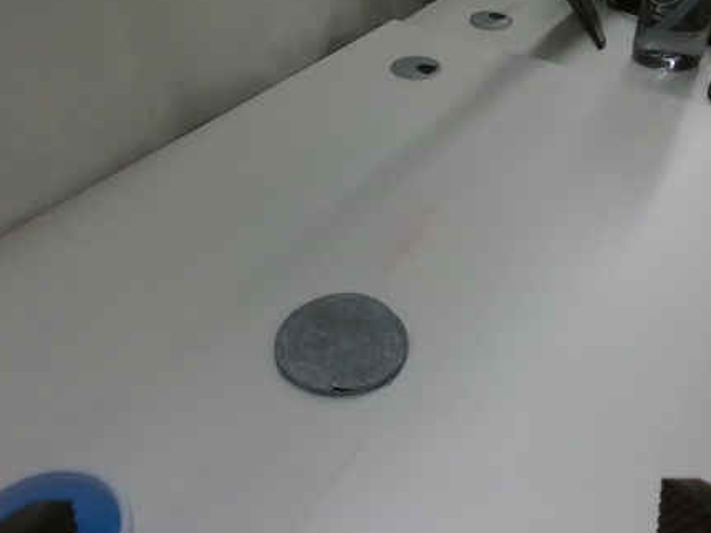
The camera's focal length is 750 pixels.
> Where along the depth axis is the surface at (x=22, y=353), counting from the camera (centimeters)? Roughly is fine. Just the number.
52
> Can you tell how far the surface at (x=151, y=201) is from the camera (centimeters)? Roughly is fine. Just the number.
63
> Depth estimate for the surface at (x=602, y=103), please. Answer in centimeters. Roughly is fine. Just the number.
73
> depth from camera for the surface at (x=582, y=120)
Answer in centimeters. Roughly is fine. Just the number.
72
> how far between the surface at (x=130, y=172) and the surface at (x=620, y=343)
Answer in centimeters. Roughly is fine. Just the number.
42
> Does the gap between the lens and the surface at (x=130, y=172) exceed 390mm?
yes
